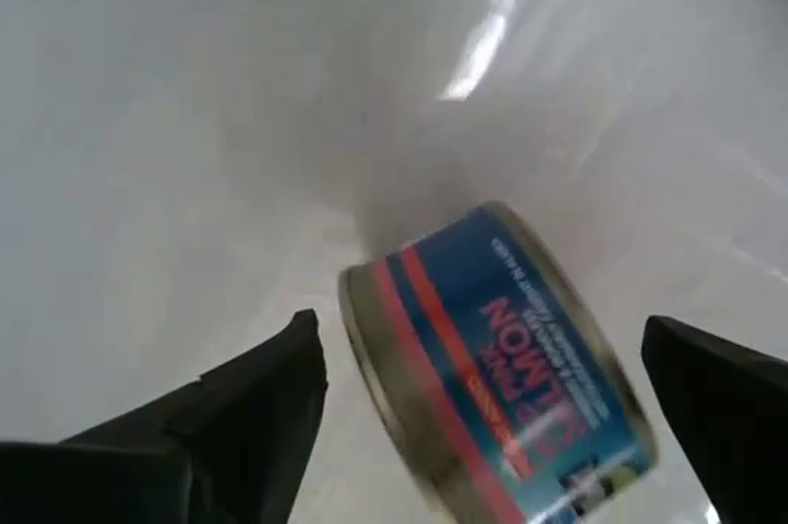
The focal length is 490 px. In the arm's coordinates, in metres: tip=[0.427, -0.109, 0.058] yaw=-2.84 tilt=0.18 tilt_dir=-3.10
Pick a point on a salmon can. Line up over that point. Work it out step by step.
Salmon can: at (514, 420)
Where the gripper would land: (496, 337)
Gap right in the image ≈ -0.005 m (as if seen from straight overhead; perspective puts the point's pixel right of the landing spot)
Gap up in the image ≈ 0.001 m
Image right, in the arm's axes = (cos(yaw), sin(yaw)) = (cos(-2.84), sin(-2.84)) = (-0.955, -0.297)
Image up, in the arm's axes = (-sin(yaw), cos(yaw)) = (0.297, -0.955)
Move = gap right × image right + gap up × image up = -0.005 × (-0.955, -0.297) + 0.001 × (0.297, -0.955) = (0.005, 0.001) m
Target = tip + move = (0.427, -0.109) + (0.005, 0.001) = (0.432, -0.108) m
Length of the move = √(0.005² + 0.001²) = 0.005 m
Lined up to begin with (within 0.02 m)? 0.005 < 0.02, so yes
